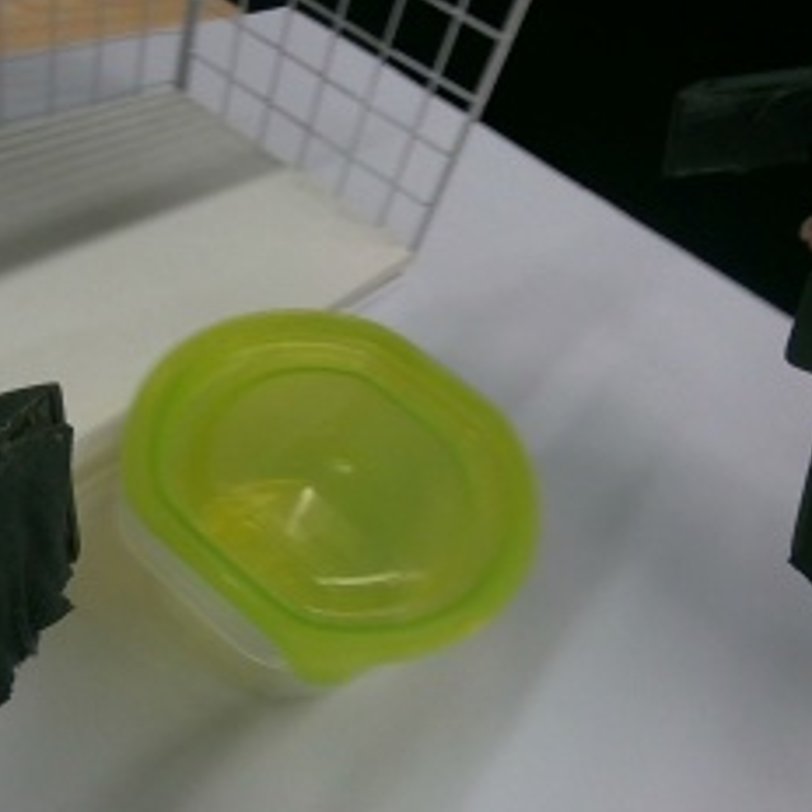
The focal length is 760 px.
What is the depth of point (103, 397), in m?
0.241
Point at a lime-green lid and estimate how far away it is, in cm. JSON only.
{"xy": [330, 481], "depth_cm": 19.7}
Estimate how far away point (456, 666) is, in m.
0.230
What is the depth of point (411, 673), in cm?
22.4
